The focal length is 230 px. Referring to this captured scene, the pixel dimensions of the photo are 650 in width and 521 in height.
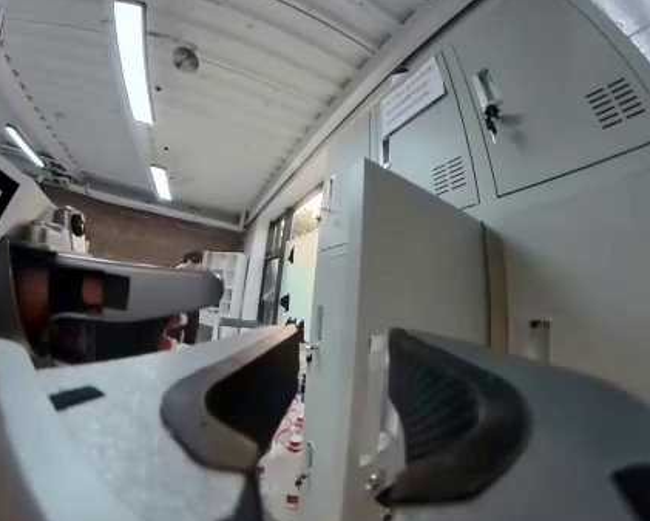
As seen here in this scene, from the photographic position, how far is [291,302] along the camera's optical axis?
3.160m

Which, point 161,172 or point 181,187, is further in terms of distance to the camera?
point 181,187

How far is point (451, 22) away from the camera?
0.790m

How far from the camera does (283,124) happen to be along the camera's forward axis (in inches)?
86.20

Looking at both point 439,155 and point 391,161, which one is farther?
point 391,161

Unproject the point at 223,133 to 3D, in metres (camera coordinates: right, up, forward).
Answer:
(-1.228, 1.429, 2.374)

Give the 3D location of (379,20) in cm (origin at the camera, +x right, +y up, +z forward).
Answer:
(32.6, 155.1, 101.0)

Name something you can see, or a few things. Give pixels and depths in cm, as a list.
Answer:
- open door (409, 269): 20.1 cm

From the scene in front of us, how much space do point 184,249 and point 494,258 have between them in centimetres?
536.1

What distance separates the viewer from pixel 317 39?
3.946 feet

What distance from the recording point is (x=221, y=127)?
7.410ft

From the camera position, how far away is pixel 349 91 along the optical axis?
60.93 inches

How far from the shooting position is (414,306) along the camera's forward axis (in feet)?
0.660

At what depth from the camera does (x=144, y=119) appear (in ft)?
5.193

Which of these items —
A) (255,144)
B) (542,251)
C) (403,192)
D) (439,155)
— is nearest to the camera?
(403,192)

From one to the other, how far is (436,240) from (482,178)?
0.631ft

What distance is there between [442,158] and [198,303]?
45.2 cm

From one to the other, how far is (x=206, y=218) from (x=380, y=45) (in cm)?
450.2
